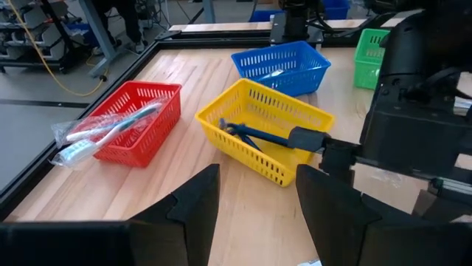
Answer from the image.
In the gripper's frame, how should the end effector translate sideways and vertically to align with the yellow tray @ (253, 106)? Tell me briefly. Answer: Go 1.4 cm right and 3.2 cm down.
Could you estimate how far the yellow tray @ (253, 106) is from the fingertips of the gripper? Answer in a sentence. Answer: From the fingertips, the distance to the yellow tray @ (253, 106) comes to 28.4 cm.
